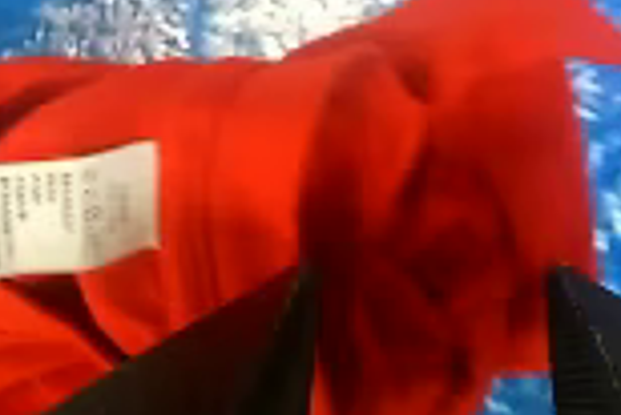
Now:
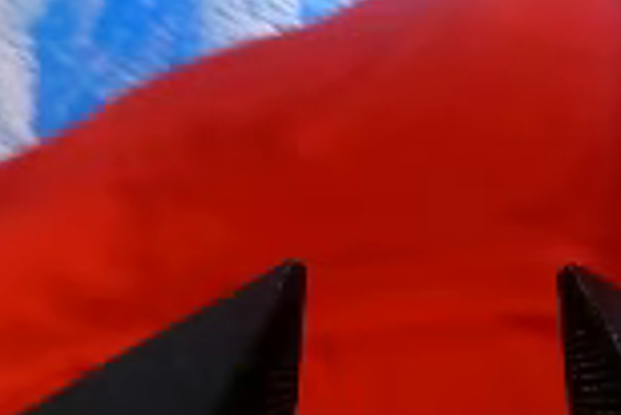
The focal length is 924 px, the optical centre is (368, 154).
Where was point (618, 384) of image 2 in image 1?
on the gripper
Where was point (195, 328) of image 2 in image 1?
on the gripper
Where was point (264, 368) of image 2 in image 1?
on the gripper
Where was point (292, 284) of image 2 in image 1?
on the gripper
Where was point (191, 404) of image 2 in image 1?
on the gripper
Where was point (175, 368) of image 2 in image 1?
on the gripper
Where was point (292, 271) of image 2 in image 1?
on the gripper
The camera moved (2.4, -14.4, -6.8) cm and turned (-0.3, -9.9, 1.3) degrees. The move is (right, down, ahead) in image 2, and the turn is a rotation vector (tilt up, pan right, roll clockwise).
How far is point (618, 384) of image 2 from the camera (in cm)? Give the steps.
Same point in image 1: it moves with the camera, so can't triangulate
Estimated depth ≈ 13.3 cm
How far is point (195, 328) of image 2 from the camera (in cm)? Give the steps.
Same point in image 1: it moves with the camera, so can't triangulate
Estimated depth ≈ 13.1 cm
